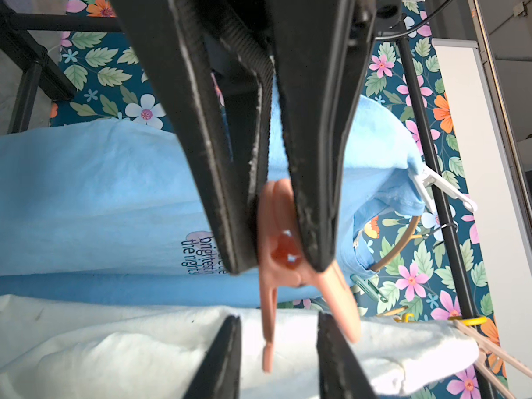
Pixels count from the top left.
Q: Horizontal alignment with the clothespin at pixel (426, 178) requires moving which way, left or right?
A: Right
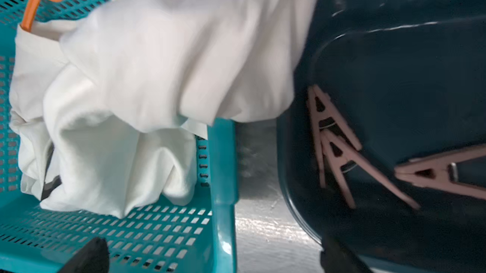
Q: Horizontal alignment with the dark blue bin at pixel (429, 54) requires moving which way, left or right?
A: Right
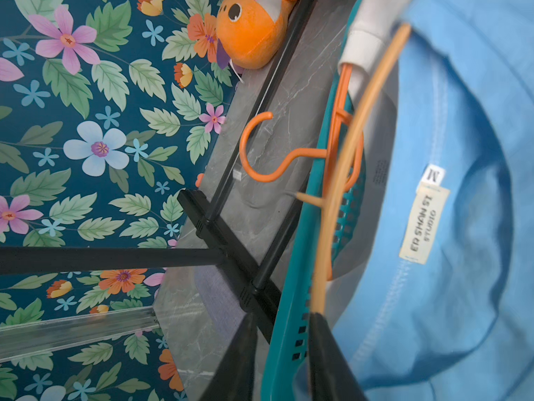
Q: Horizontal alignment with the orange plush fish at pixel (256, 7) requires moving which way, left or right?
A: Left
